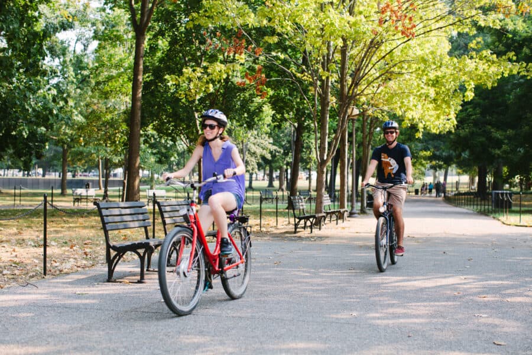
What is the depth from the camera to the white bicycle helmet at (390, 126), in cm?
910.9
